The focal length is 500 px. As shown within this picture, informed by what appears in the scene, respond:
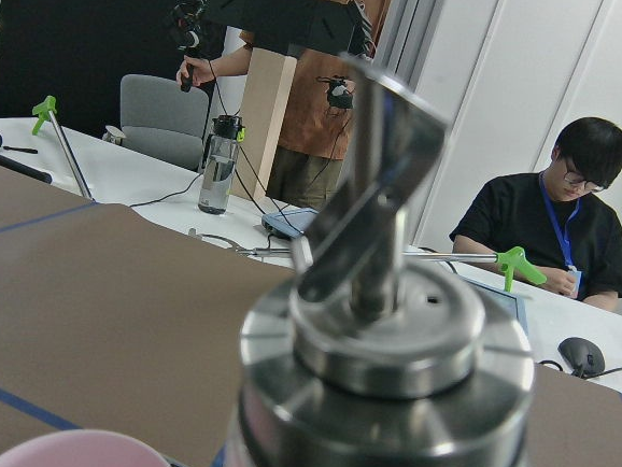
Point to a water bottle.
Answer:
[220,166]

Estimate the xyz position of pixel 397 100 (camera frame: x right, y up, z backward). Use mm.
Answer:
(23, 36, -134)

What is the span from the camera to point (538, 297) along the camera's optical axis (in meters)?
1.238

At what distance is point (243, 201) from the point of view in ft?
4.421

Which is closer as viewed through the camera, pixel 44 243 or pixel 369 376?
pixel 369 376

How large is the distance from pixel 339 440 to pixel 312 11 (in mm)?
1228

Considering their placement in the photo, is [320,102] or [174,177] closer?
[174,177]

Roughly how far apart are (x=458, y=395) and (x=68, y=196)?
2.557 ft

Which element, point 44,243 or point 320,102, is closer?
point 44,243

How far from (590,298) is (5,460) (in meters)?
1.691

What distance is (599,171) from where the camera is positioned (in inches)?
56.68

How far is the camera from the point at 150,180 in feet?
4.313

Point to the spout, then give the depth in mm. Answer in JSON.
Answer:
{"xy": [373, 222], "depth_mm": 143}

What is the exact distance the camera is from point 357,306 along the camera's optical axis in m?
0.153

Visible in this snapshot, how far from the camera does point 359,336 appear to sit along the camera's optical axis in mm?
145

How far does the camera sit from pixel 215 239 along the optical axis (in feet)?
3.434

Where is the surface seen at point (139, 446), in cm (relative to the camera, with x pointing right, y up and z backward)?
(-7.3, -9.1, -21.4)

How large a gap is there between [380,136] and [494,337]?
3.04 inches

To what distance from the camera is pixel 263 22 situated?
125.4 cm
